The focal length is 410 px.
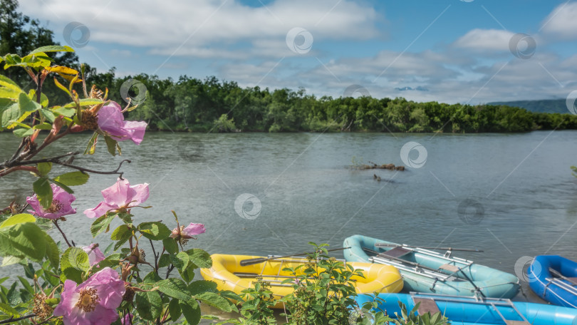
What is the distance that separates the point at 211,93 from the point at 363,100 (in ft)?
78.1

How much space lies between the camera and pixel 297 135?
43.0 metres

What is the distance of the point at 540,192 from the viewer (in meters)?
16.7

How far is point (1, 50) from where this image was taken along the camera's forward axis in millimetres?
31000

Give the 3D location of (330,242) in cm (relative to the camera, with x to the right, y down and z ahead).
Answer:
(96, 182, 931)

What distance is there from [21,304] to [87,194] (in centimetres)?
1298

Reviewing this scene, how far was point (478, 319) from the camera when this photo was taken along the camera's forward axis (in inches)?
185

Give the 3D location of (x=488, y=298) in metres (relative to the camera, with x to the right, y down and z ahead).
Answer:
(2.42, 1.65, 4.98)

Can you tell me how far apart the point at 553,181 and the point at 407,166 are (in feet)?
22.4

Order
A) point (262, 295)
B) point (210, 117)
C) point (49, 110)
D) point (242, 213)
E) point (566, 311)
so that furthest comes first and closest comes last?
point (210, 117), point (242, 213), point (566, 311), point (262, 295), point (49, 110)

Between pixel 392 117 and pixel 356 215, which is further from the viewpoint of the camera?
pixel 392 117

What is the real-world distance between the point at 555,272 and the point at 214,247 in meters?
6.26

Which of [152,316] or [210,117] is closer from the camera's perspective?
[152,316]

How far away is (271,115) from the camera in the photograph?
45188 millimetres

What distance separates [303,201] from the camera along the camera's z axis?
13117 millimetres

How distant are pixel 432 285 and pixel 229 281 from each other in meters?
2.93

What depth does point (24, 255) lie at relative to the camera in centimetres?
59

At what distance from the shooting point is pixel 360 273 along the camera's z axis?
90.0 inches

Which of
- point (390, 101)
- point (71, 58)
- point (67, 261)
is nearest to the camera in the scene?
point (67, 261)

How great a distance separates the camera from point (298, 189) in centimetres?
1492

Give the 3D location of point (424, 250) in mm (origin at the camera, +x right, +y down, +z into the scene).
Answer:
(2411, 1563, 7301)

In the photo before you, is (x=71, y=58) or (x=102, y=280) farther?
(x=71, y=58)

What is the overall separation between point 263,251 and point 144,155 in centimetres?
1647
